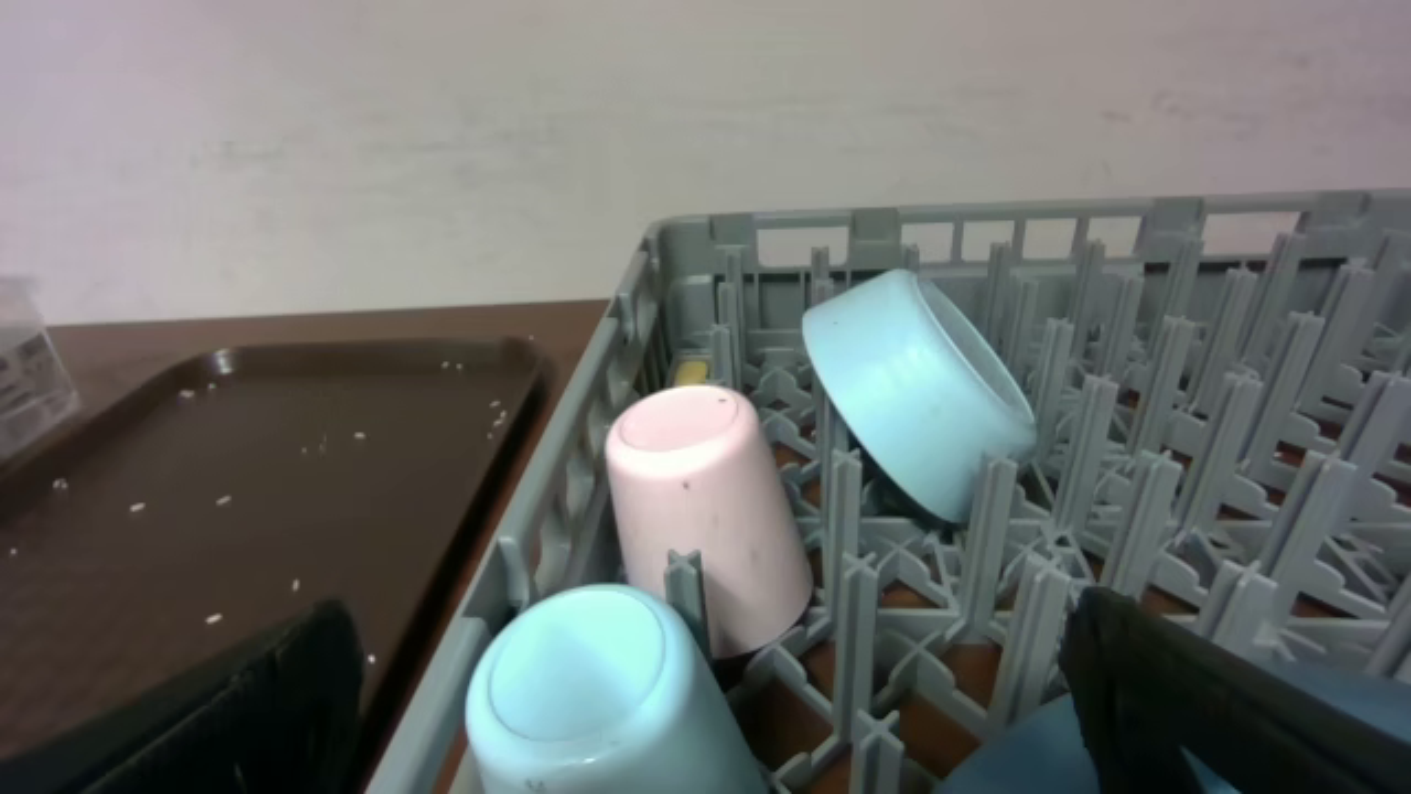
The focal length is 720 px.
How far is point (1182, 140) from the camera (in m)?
0.537
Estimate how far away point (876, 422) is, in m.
0.276
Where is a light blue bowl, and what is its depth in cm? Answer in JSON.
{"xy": [922, 389], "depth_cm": 27.4}
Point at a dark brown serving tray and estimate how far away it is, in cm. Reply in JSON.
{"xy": [345, 437], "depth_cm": 45.8}
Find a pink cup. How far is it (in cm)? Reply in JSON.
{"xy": [693, 475], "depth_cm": 23.9}
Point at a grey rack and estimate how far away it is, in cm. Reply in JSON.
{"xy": [1218, 484], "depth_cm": 30.6}
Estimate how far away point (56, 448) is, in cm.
45.4
